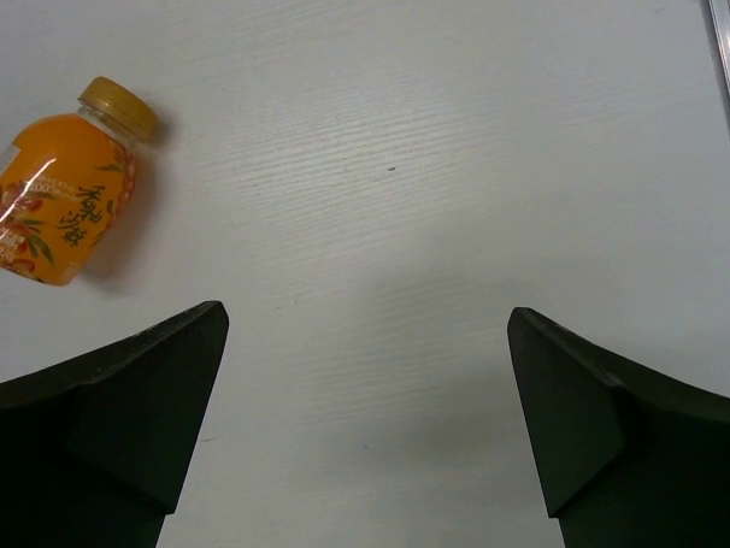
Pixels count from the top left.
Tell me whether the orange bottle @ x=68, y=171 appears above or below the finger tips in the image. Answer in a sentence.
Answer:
In the image, the orange bottle @ x=68, y=171 is above the finger tips.
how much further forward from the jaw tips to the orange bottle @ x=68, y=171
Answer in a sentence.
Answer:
The axial distance from the jaws to the orange bottle @ x=68, y=171 is 4.6 inches.
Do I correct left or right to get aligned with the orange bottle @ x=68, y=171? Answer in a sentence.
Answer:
In this image, the orange bottle @ x=68, y=171 sits on the gripper's left.
